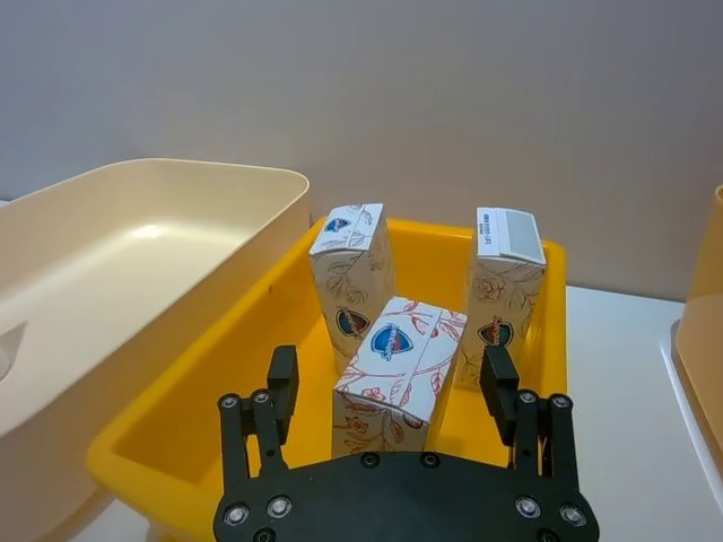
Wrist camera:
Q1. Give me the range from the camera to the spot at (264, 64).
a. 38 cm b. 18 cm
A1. a

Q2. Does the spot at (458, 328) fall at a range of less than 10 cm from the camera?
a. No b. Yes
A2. a

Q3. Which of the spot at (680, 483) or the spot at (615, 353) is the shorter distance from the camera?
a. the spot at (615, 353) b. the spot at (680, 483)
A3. b

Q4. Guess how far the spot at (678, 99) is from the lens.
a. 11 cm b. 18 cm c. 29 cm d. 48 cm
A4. c

